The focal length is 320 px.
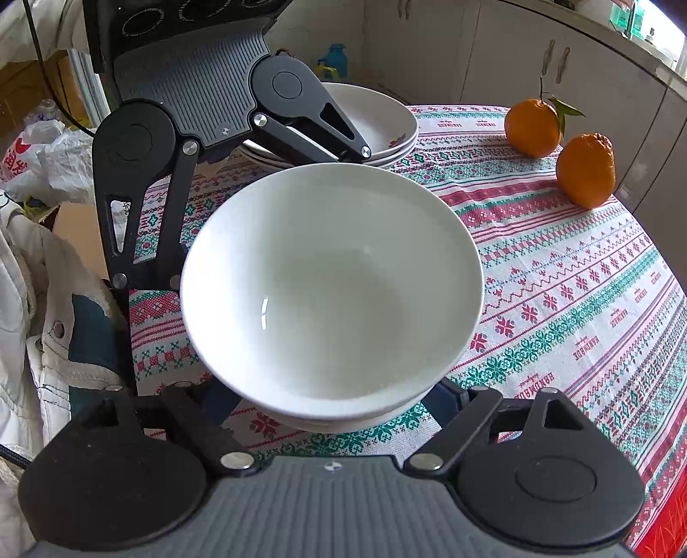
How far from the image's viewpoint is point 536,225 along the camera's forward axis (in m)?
0.265

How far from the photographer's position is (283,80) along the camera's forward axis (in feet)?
0.469

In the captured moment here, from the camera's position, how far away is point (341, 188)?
0.134 metres

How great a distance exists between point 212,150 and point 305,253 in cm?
6.8

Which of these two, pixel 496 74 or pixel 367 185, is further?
pixel 496 74

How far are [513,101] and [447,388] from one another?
1214 mm

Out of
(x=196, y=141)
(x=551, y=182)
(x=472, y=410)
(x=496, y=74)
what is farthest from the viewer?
(x=496, y=74)

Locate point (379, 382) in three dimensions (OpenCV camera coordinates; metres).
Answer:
(0.018, 0.034, 0.120)

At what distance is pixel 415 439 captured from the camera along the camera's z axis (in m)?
0.163

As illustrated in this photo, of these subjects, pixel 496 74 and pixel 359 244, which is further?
pixel 496 74

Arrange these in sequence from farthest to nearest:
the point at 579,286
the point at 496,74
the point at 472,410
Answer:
the point at 496,74 → the point at 579,286 → the point at 472,410

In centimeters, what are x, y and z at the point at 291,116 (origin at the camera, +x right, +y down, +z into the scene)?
(-2.2, -9.5, 15.0)

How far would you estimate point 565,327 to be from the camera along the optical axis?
0.665ft

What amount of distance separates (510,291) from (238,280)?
7.85 inches

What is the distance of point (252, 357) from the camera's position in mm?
118

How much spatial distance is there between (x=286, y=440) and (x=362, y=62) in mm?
2043

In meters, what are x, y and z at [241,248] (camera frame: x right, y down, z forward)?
(-0.038, -0.019, 0.127)

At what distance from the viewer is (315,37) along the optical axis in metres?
1.345

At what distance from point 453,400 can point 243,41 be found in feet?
0.629

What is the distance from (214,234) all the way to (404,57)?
65.58 inches

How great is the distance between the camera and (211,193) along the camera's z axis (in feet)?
0.891

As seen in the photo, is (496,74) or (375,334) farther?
(496,74)

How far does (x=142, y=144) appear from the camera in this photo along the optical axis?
11.4cm
